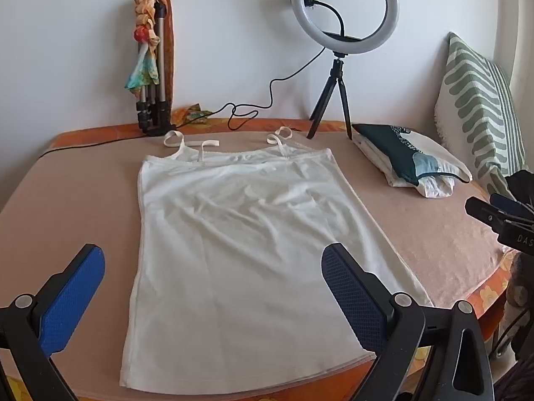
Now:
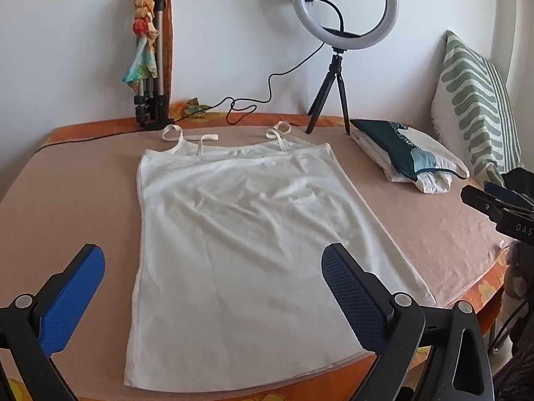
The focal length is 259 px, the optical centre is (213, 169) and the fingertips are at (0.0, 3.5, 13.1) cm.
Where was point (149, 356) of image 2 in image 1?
[145, 358]
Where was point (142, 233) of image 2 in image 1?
[142, 237]
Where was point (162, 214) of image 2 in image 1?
[161, 219]
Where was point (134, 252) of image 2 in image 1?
[133, 257]
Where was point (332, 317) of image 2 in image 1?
[330, 322]
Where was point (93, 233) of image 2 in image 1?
[94, 234]
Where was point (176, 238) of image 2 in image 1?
[175, 243]
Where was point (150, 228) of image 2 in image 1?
[150, 233]
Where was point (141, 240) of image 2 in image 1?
[140, 244]
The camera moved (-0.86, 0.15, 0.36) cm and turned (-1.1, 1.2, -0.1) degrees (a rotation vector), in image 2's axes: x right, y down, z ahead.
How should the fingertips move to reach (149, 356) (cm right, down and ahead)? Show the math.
In image 1: (145, 358)
Lens distortion: too large to triangulate
Depth ≈ 18.7 cm
Right of the camera ≈ -5.9 cm
Down from the camera ≈ 17.2 cm
Offset = (right, down, depth) − fingertips = (-5.9, 17.2, 18.7) − (0.0, 3.5, 13.1) = (-5.9, 13.7, 5.6) cm
Would closing now pinch that exact spot? no
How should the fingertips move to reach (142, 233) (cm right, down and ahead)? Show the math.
In image 1: (142, 237)
Lens distortion: small
Corrected for the turn = (142, 237) rotated by (1.1, -1.2, 0.1) degrees = (136, 232)
Disparity in x = 136 − 142 = -6 px, too small to triangulate
Depth ≈ 31.1 cm
Right of the camera ≈ -8.9 cm
Down from the camera ≈ 8.0 cm
Offset = (right, down, depth) − fingertips = (-8.9, 8.0, 31.1) − (0.0, 3.5, 13.1) = (-8.9, 4.5, 18.0) cm
Would closing now pinch that exact spot? no
